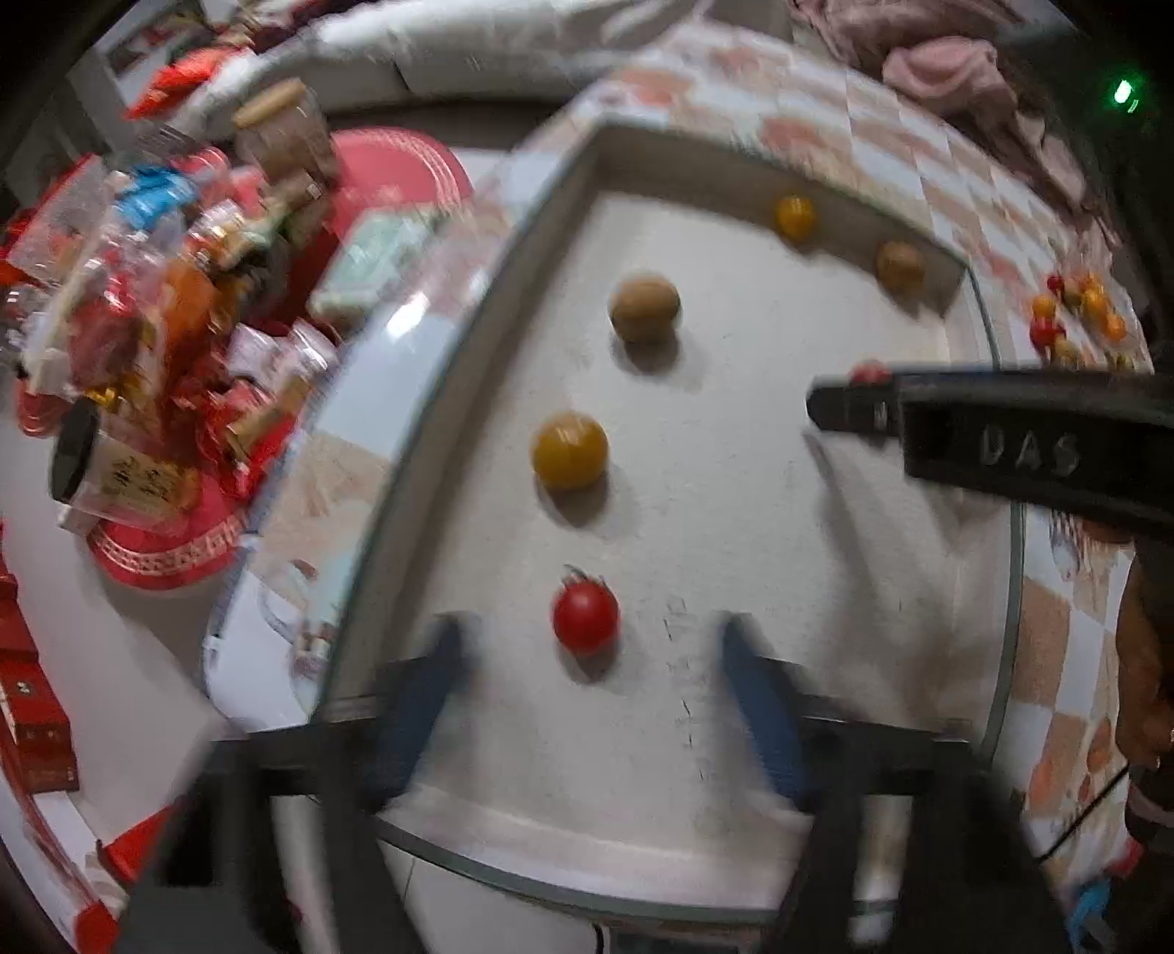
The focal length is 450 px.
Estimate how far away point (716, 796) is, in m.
0.117
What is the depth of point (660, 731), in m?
0.123
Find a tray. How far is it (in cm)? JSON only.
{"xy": [609, 787], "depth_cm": 11.8}
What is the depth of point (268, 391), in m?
0.312
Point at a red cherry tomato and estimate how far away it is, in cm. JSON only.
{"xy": [585, 614], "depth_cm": 11.6}
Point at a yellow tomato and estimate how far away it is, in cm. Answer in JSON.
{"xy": [569, 452], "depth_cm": 12.6}
